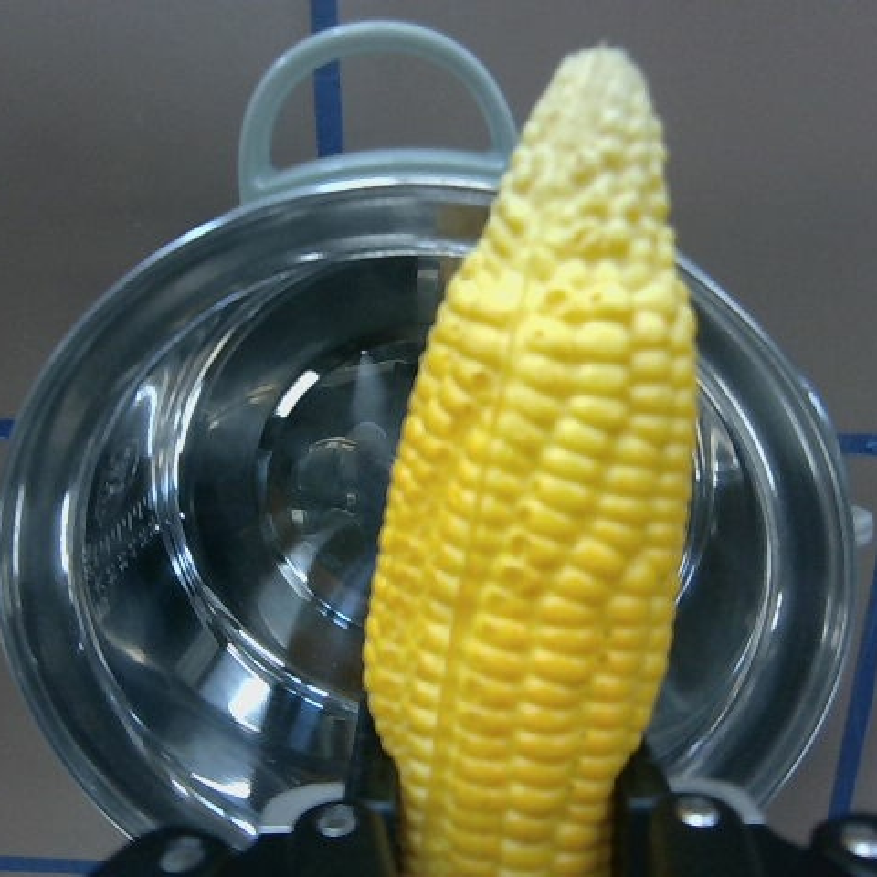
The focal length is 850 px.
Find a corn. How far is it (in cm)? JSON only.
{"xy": [525, 585], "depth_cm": 10.8}
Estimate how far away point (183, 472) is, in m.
0.313
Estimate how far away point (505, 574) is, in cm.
10.8
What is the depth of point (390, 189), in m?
0.206
